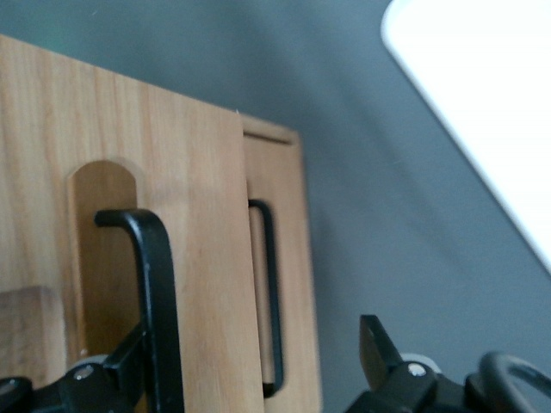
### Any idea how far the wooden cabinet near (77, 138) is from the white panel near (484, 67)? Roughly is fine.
0.32 m

